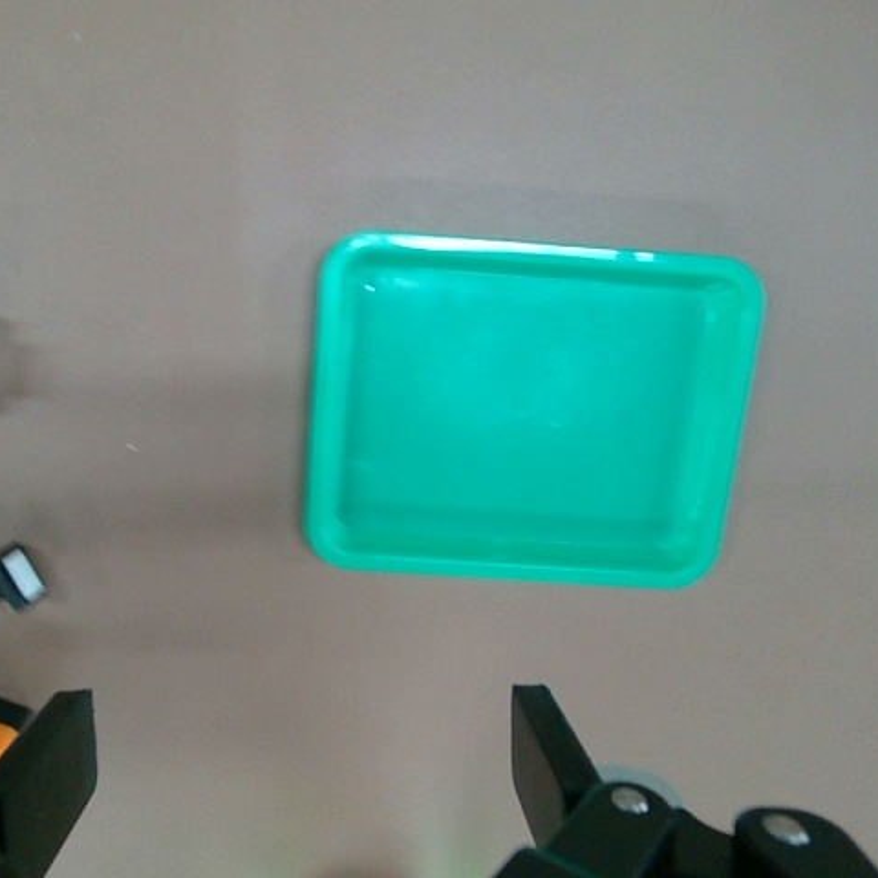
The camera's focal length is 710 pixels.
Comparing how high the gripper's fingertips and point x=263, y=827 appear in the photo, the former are higher.
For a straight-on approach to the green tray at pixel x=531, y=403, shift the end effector 16.0 cm to the right and 4.3 cm up.
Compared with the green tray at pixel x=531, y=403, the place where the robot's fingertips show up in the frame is lower.
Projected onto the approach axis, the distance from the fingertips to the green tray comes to 41.2 cm.
